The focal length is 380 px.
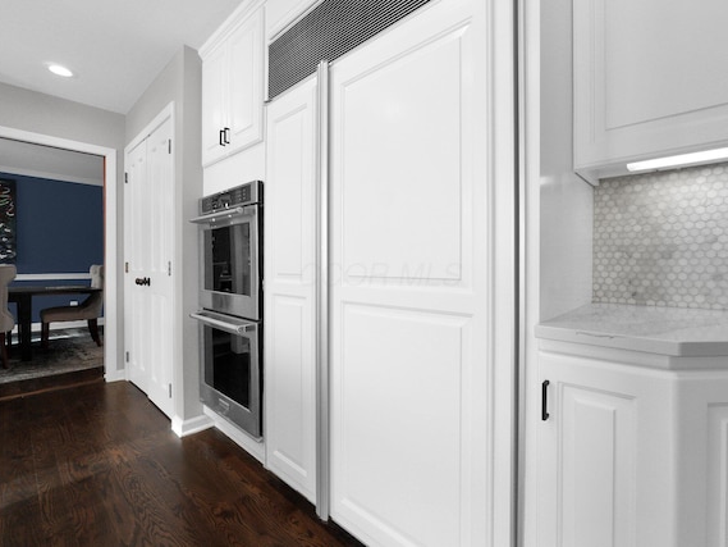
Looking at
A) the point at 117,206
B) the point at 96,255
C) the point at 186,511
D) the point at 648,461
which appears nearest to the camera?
the point at 648,461

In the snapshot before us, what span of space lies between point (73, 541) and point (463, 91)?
2198 mm

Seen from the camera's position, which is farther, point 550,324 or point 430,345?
point 430,345

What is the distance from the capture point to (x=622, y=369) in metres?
0.82

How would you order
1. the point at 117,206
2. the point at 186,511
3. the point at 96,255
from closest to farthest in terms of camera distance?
1. the point at 186,511
2. the point at 117,206
3. the point at 96,255

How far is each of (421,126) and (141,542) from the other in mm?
1892

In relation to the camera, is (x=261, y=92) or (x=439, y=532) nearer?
(x=439, y=532)

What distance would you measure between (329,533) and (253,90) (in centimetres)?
217

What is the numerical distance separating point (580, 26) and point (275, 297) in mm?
1545

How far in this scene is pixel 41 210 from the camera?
20.9 ft

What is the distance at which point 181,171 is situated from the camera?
2.56 meters

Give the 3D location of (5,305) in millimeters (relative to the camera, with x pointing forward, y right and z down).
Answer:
(4050, -3680, 332)

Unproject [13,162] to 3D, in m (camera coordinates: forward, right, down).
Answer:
(5.79, -5.15, -1.64)

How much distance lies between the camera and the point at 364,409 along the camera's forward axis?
1387mm

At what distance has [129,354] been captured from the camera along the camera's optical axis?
3629 millimetres

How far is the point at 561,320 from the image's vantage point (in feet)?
3.27

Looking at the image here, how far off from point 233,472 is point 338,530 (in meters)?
0.75

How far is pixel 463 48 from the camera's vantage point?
1.05 meters

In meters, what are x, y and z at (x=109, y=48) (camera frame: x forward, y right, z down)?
(2.66, -1.74, -1.54)

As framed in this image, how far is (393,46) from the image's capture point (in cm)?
125

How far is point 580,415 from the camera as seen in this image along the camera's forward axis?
88 centimetres

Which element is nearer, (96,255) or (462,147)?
(462,147)

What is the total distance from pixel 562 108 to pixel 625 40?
22cm
